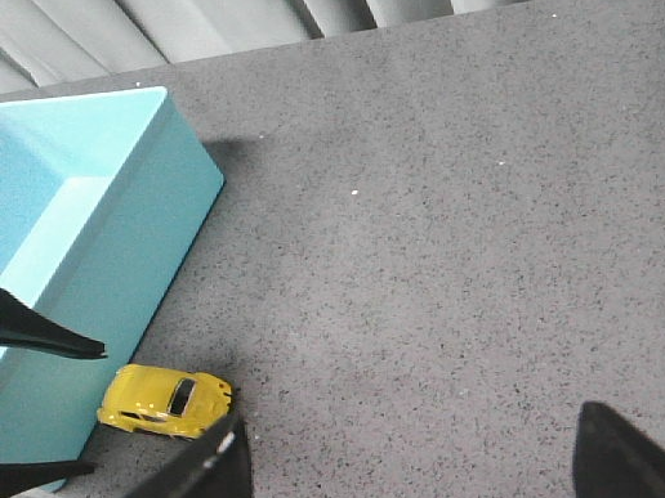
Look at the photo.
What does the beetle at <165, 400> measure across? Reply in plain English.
The beetle at <165, 400> measures 44 millimeters across.
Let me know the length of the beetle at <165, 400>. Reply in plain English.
The maximum extent of the beetle at <165, 400> is roughly 96 millimeters.
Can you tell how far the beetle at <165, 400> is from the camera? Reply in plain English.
Measured from the camera, the beetle at <165, 400> is 430 millimeters away.
